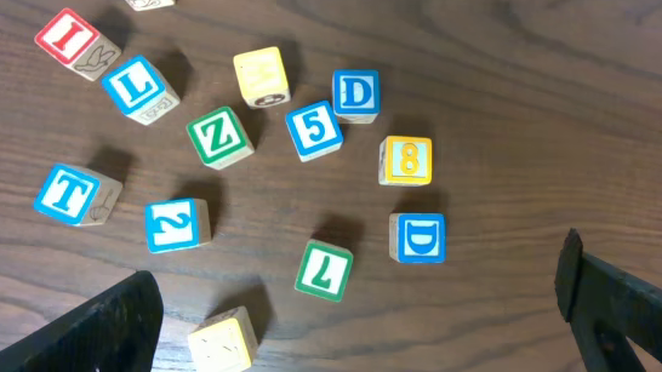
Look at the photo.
Depth reading at the block @ column 69, row 39? -> about 24.9 centimetres
For a 5 centimetres opening, is the yellow cube @ column 258, row 64 narrow enough? Return a boolean. -> true
Estimate the green-edged cube @ column 327, row 261's real width, not how big it looks in the image. -> about 3.0 centimetres
